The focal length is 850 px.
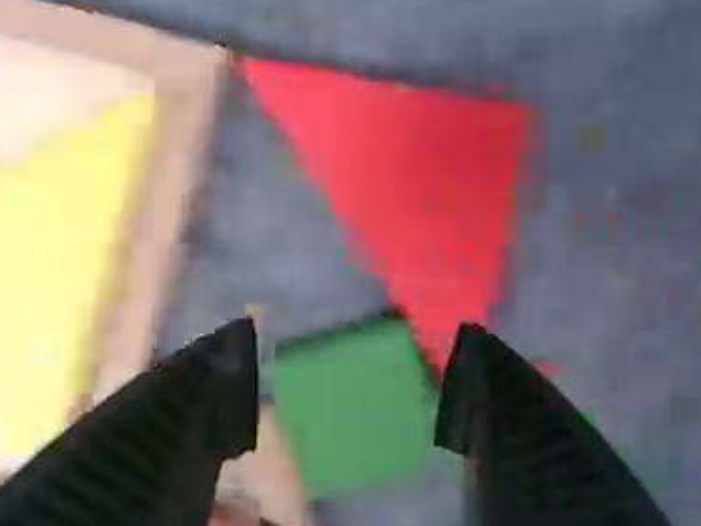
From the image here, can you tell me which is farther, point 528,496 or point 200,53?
point 200,53

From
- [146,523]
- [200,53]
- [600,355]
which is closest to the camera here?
[146,523]

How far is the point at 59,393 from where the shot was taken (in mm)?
200

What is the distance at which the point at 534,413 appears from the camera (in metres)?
0.11

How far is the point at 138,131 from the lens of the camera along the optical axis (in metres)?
0.19

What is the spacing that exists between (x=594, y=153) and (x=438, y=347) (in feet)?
0.19

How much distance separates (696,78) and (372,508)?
128 mm

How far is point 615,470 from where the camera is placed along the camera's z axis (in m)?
0.10

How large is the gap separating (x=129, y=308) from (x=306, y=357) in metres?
0.04

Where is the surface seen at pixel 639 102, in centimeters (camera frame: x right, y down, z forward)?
(6.8, -3.8, 20.4)

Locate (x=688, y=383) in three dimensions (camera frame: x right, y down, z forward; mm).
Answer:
(81, 29, 215)

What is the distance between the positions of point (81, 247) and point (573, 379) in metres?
0.12

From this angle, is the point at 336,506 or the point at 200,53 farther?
the point at 336,506

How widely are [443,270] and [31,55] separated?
0.353 feet

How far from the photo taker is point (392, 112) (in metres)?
0.20

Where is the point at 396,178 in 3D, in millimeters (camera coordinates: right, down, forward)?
(11, -20, 200)

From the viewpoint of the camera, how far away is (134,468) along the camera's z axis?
0.316ft

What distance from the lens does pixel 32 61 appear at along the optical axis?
18.8 centimetres

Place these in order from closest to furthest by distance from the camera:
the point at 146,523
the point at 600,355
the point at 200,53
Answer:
1. the point at 146,523
2. the point at 200,53
3. the point at 600,355

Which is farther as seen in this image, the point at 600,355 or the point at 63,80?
the point at 600,355

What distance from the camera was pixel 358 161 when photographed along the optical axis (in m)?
0.20

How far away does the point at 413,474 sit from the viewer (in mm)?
212
